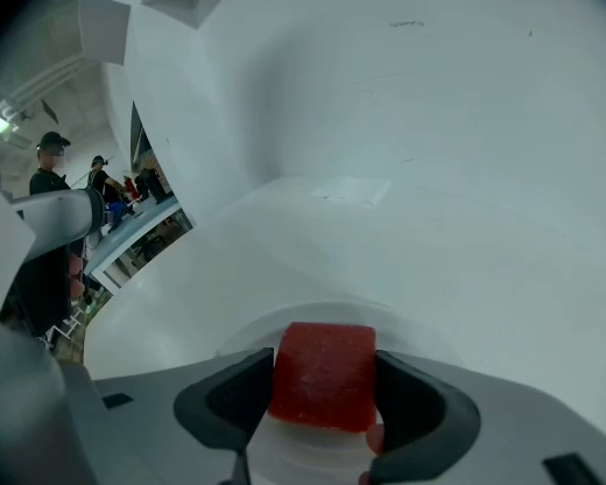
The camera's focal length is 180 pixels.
**So how far is the red block @ [323, 375] from the spot at [241, 370], in mm? Leave out the unit.**
42

**Which of the red block @ [323, 375] and the spot at [287, 272] is at the greater distance from the camera?**
spot at [287, 272]

**What's the length of the vector from the spot at [283, 220] to the spot at [224, 229], in mm? Leave out the unit.**
123

**By how much does the camera's distance to the spot at [435, 180] exceed its distance to the spot at [241, 370], in mm? Leave out the unit.**
187

**How far apart are the spot at [435, 180] and the spot at [350, 321] in real space, point to point, in mm? Leave out the unit.**
282

**Find which of the spot at [283, 220] and the spot at [406, 254] lies farther from the camera.**
spot at [283, 220]

**How far do you reckon the spot at [406, 254] is from the spot at [287, 272], in mm? Leave out the unit.**
138

